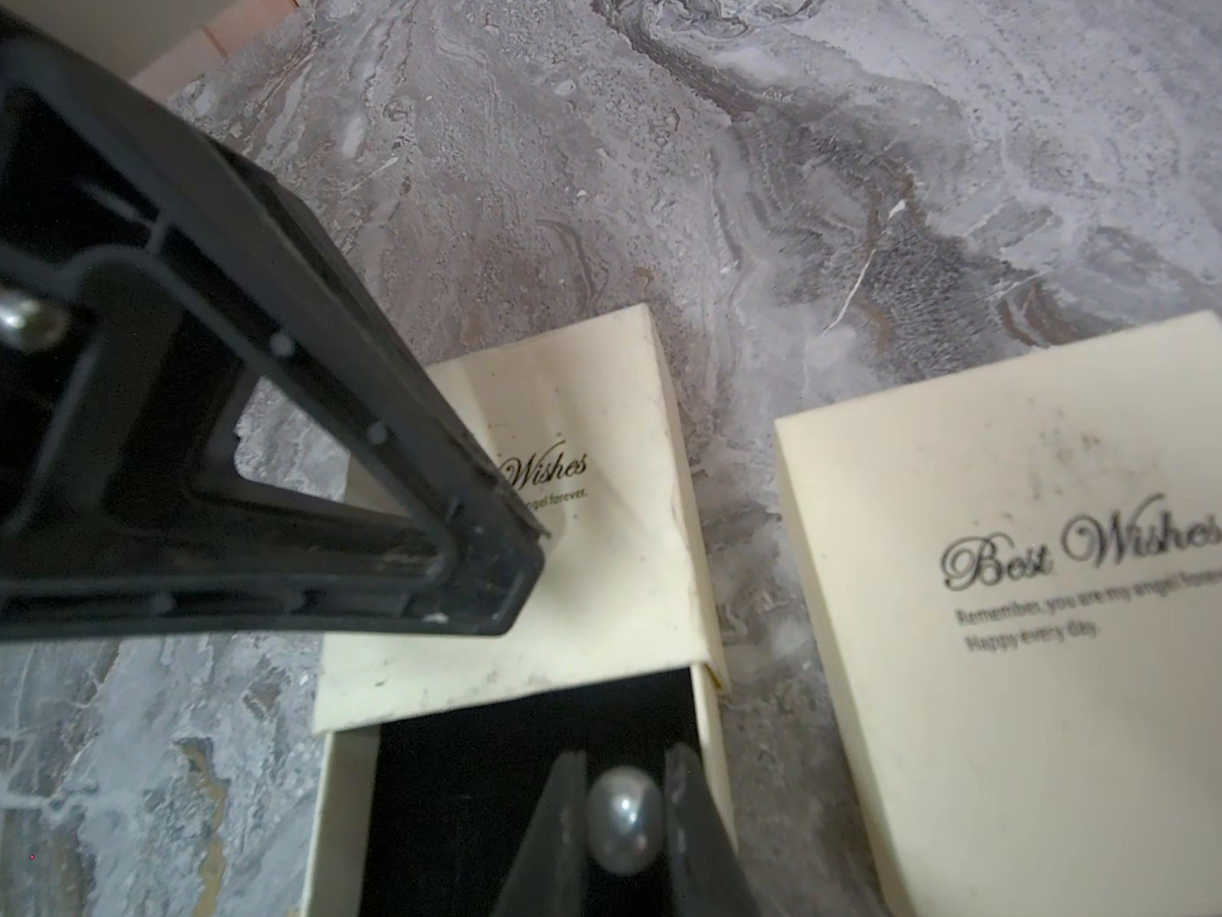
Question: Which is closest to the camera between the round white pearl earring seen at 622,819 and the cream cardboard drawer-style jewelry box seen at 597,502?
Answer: The round white pearl earring.

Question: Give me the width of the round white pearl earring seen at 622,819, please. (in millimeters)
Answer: 10 millimeters.

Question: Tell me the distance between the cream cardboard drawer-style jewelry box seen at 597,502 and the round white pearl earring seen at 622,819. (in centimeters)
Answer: 5.4 centimeters.

